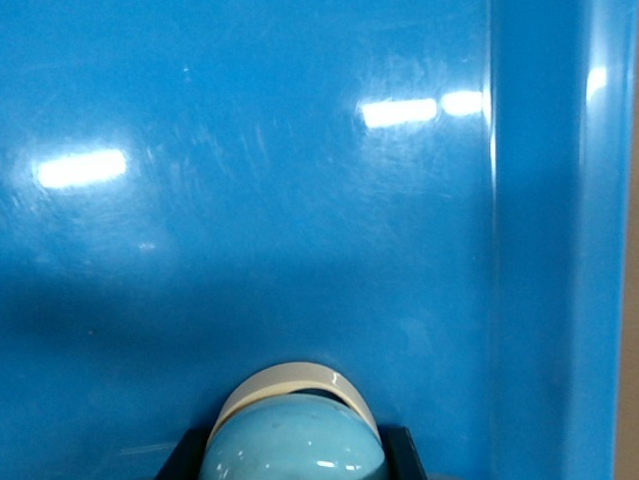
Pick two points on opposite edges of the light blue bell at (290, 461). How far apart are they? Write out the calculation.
Physical size ~ 5.3 cm
Edge pixels: (203, 461), (385, 461)
Apparent size = 385 - 203 = 182 px
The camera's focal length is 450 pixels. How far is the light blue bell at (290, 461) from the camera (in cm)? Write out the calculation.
Distance = focal length * physical size / apparent size = 450 * 5.3 / 182 = 13.1 cm
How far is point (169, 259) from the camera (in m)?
0.144
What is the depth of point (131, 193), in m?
0.140
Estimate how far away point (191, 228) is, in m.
0.142
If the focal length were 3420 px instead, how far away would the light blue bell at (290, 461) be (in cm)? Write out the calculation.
Distance = focal length * physical size / apparent size = 3420 * 5.3 / 182 = 99.6 cm
